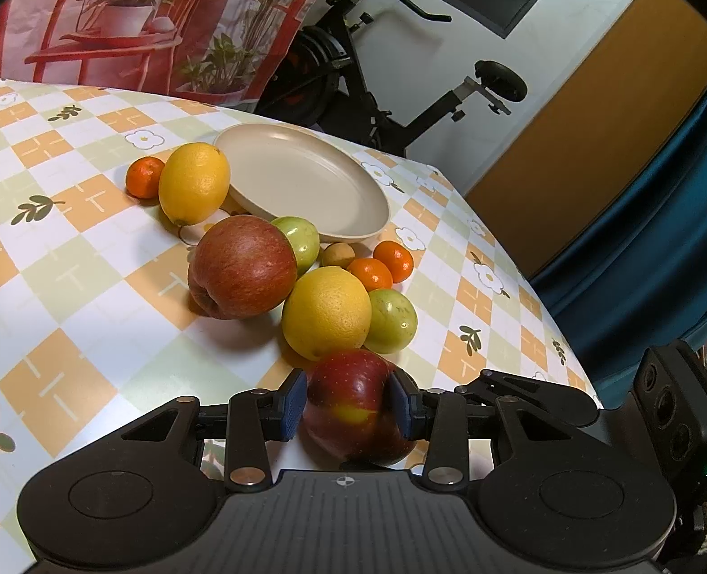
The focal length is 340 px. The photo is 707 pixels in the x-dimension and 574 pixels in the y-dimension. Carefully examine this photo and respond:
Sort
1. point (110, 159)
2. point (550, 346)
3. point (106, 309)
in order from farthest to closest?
point (550, 346), point (110, 159), point (106, 309)

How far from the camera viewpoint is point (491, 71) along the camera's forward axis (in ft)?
2.789

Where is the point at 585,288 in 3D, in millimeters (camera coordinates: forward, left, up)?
(740, -616, 1)

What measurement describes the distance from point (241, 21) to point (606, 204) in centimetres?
120.4

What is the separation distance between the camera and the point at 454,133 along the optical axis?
133.3 cm

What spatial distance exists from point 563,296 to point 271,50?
4.184ft

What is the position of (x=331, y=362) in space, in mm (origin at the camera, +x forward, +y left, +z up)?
(156, 10, -36)

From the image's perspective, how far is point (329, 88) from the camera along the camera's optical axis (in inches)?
45.67

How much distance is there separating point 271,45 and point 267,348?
1.208 metres

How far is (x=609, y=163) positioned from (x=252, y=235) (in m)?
0.938

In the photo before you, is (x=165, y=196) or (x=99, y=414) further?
(x=165, y=196)

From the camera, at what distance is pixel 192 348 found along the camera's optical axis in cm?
18.0

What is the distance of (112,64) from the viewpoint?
516 millimetres

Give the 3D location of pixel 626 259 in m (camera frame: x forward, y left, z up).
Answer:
(0.621, -0.670, 0.074)

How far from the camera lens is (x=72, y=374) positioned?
0.418 ft

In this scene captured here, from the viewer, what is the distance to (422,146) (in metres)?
1.425

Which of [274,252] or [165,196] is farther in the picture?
[165,196]

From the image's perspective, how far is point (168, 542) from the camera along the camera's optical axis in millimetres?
36

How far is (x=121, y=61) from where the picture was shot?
0.533m

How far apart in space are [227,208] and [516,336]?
36.1 centimetres

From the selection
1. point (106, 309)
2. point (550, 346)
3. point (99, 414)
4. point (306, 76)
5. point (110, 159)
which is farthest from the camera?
point (306, 76)

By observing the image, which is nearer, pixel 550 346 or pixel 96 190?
pixel 96 190

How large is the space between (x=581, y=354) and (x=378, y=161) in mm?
625
